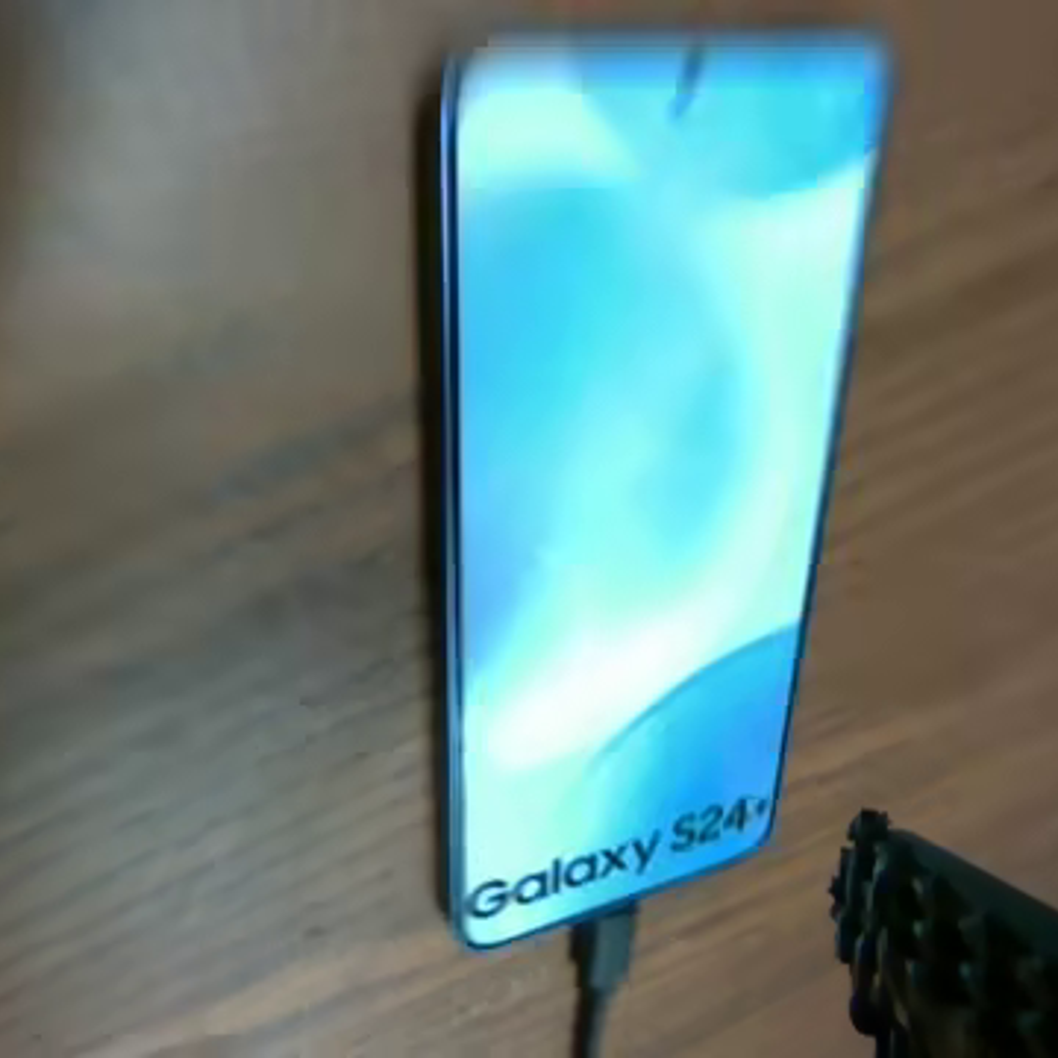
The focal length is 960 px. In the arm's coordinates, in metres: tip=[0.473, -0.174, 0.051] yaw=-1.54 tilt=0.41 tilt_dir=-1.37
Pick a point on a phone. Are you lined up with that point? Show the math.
Phone: at (645, 474)
Going straight down, the gripper lands at: (243, 622)
Gap right in the picture ≈ 0.063 m
Gap up in the picture ≈ 0.019 m
Picture right, in the arm's axes = (cos(yaw), sin(yaw)) = (cos(-1.54), sin(-1.54)) = (0.031, -1.000)
Picture up, in the arm's axes = (-sin(yaw), cos(yaw)) = (1.000, 0.031)
Move = gap right × picture right + gap up × picture up = 0.063 × (0.031, -1.000) + 0.019 × (1.000, 0.031) = (0.021, -0.062) m
Goal = tip + move = (0.473, -0.174) + (0.021, -0.062) = (0.494, -0.236) m
Distance to move = √(0.021² + (-0.062)²) = 0.065 m
Lined up (within 0.02 m)? 0.065 ≥ 0.02, so no
